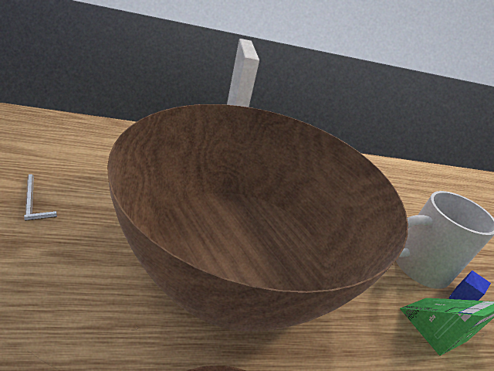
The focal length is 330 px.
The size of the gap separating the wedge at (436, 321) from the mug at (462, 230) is 1.8 centimeters.
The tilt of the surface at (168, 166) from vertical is 22 degrees.
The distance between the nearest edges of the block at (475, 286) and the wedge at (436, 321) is 2.8 centimeters.
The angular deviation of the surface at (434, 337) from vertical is 0 degrees.
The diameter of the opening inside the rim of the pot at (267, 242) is 25.5 centimeters.
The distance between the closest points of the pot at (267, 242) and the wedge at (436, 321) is 7.4 centimeters.
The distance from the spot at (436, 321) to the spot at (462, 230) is 9.2 centimeters.
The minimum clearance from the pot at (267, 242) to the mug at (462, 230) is 3.7 centimeters.
